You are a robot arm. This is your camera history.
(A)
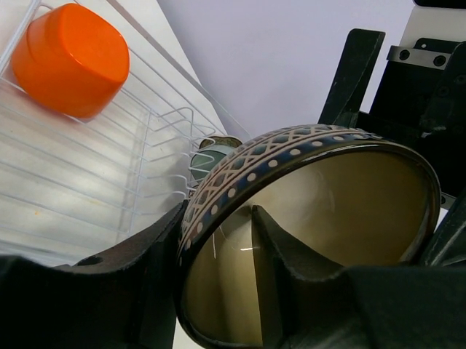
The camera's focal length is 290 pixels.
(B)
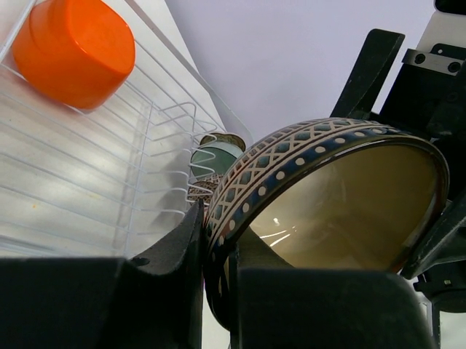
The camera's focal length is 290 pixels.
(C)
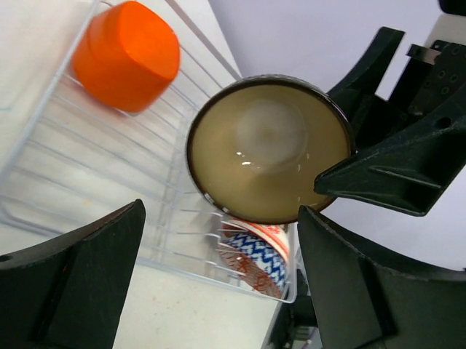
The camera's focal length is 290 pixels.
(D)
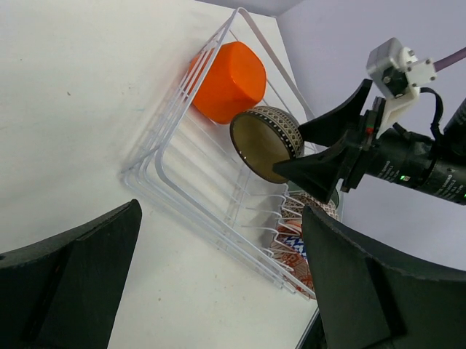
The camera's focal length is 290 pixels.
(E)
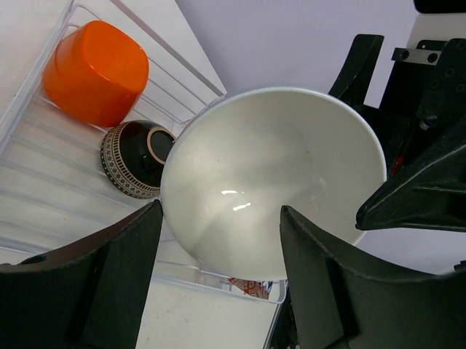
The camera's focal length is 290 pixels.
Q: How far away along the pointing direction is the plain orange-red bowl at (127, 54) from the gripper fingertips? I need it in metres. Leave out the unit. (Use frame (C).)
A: 0.201
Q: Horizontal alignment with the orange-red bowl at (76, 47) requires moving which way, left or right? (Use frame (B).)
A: left
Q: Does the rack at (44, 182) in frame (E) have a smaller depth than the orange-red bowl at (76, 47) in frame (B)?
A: No
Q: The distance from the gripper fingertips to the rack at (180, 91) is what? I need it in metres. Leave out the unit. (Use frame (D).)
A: 0.335
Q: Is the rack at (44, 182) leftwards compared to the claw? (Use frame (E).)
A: Yes
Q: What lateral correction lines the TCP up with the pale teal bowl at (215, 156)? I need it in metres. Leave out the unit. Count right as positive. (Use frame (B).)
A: -0.025
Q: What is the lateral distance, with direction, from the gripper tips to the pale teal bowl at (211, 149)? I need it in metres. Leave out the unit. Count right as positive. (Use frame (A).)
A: -0.032
